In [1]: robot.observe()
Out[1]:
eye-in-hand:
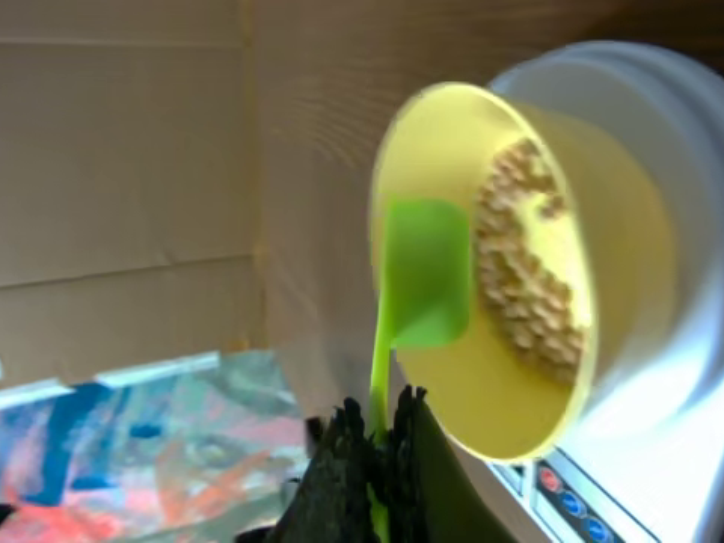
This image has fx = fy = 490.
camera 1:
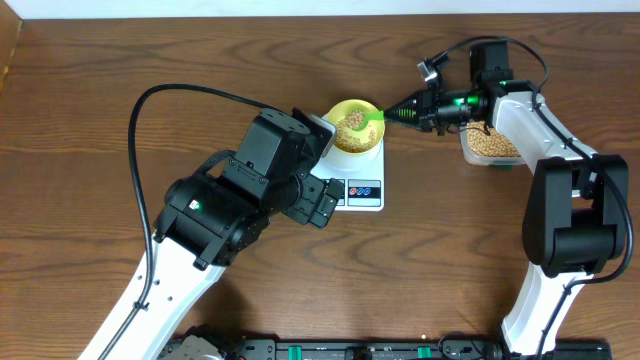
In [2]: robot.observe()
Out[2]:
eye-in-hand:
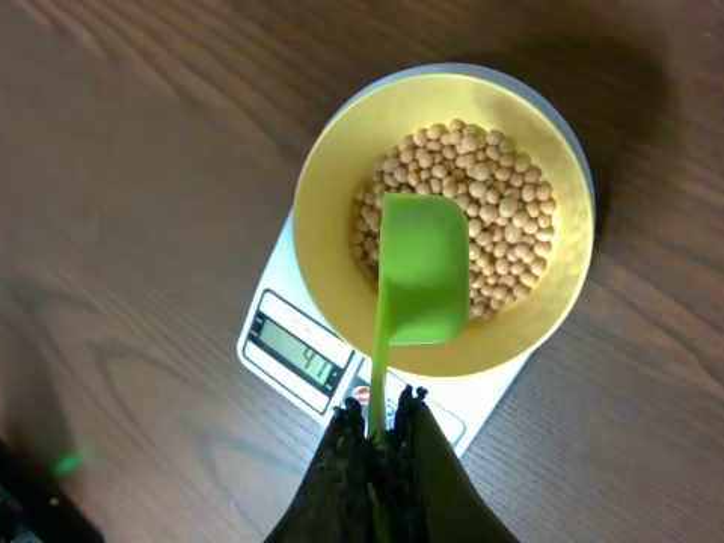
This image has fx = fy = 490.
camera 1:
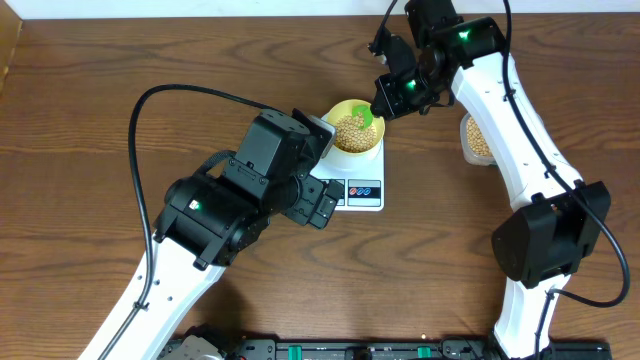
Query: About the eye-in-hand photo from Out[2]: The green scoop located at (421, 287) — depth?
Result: about 12.0 cm
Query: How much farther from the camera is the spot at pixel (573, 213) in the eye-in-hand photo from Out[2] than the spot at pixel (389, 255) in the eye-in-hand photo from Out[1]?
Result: 6.9 cm
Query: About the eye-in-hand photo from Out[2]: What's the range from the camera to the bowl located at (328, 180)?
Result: about 21.7 cm
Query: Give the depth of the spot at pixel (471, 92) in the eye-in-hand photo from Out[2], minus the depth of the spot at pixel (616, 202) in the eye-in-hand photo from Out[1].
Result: 7.0 cm
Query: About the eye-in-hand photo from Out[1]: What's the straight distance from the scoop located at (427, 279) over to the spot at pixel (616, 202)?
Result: about 4.9 cm
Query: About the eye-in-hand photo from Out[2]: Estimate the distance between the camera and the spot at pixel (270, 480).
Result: about 34.4 cm
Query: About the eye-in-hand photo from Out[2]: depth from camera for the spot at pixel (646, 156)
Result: about 22.8 cm
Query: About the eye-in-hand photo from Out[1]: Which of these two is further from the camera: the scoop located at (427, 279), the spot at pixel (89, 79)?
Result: the spot at pixel (89, 79)
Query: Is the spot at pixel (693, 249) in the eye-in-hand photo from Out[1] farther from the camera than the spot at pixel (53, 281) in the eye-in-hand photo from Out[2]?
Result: no
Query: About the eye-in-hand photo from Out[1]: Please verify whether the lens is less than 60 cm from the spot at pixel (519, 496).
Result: yes
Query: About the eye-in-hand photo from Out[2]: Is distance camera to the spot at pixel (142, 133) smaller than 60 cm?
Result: yes
